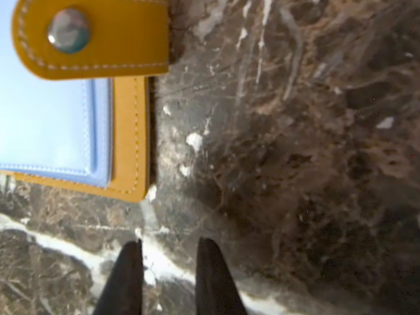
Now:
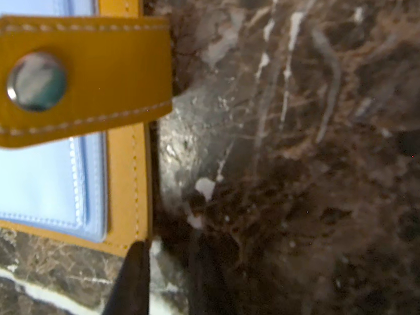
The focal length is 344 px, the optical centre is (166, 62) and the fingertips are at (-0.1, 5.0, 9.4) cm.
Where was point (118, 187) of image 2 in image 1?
[122, 140]
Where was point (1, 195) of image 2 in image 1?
[20, 148]
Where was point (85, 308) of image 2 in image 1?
[89, 253]
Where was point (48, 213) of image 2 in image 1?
[61, 163]
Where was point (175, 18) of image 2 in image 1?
out of view
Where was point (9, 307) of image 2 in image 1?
[20, 256]
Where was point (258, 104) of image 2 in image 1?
[238, 69]
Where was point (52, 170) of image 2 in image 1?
[67, 123]
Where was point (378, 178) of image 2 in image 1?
[331, 128]
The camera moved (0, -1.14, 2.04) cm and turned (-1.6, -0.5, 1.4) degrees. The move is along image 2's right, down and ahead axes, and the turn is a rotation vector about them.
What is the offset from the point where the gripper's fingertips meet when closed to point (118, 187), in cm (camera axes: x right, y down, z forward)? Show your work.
In image 1: (122, 140)
Lens distortion: small
Without the rotation = (122, 140) rotated by (1.6, 0.5, -1.4) degrees = (127, 131)
Shift in y = 131 − 187 = -56 px
Pixels from centre = 131 − 62 = 69 px
Depth = (focal length × move down − pixels from centre × move ahead) ÷ shift = (344 × (-1.14) − 69 × 2.04) ÷ (-56) = (-392.16 − 140.76) ÷ (-56) = -532.92 ÷ (-56) = 9.5 cm
Right of the camera ≈ -1.3 cm
Down from the camera ≈ 3.2 cm
From the fingertips = (right, down, depth) − fingertips = (-1.3, 3.2, 9.5) − (-0.1, 5.0, 9.4) = (-1.2, -1.8, 0.1) cm
Between the fingers? maybe
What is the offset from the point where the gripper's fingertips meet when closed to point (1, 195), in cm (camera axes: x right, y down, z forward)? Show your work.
In image 1: (20, 148)
Lens distortion: small
Without the rotation = (20, 148) rotated by (1.6, 0.5, -1.4) degrees = (26, 141)
Shift in y = 141 − 195 = -54 px
Pixels from centre = 141 − 62 = 79 px
Depth = (focal length × move down − pixels from centre × move ahead) ÷ shift = (344 × (-1.14) − 79 × 2.04) ÷ (-54) = (-392.16 − 161.16) ÷ (-54) = -553.32 ÷ (-54) = 10.2 cm
Right of the camera ≈ -4.9 cm
Down from the camera ≈ 3.7 cm
From the fingertips = (right, down, depth) − fingertips = (-4.9, 3.7, 10.2) − (-0.1, 5.0, 9.4) = (-4.8, -1.3, 0.8) cm
Between the fingers? maybe
